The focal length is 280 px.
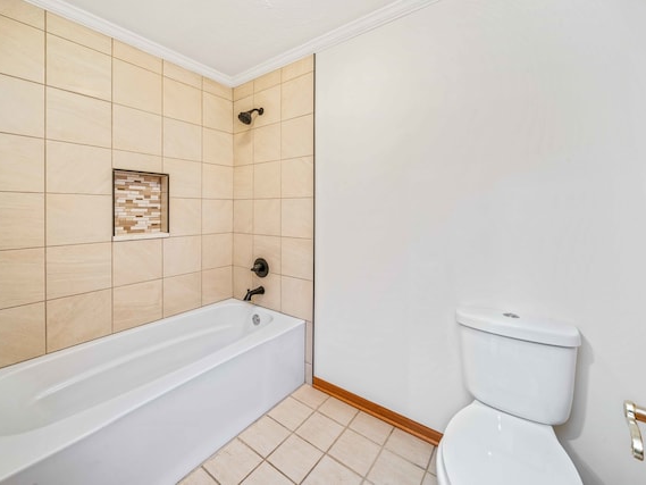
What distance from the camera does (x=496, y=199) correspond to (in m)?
1.39

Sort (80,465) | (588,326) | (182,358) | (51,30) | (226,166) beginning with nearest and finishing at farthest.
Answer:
(80,465) < (588,326) < (51,30) < (182,358) < (226,166)

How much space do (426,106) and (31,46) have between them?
210cm

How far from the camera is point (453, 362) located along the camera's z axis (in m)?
1.51

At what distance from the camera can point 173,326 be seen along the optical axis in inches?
81.2

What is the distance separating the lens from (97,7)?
5.05ft

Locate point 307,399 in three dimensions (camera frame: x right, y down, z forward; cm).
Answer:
(-11, 106, 193)

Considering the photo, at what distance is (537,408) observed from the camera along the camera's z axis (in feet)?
3.92

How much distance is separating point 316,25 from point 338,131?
64cm

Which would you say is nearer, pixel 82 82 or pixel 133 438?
pixel 133 438

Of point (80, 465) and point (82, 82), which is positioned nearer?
point (80, 465)

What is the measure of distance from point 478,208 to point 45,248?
230 centimetres

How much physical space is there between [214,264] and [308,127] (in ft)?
4.43

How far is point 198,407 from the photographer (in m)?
1.40

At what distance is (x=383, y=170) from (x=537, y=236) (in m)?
0.82

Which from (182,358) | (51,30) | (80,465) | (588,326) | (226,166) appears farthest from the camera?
(226,166)

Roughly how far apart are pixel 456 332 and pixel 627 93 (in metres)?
1.19

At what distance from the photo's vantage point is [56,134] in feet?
4.97

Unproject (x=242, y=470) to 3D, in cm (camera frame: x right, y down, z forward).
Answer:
(-40, 112, 138)

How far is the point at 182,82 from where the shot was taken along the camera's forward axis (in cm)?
209

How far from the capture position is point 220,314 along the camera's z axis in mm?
2362

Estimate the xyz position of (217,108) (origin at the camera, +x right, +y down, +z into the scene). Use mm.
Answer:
(-888, -1117, 2340)

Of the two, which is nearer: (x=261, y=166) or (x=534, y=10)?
(x=534, y=10)
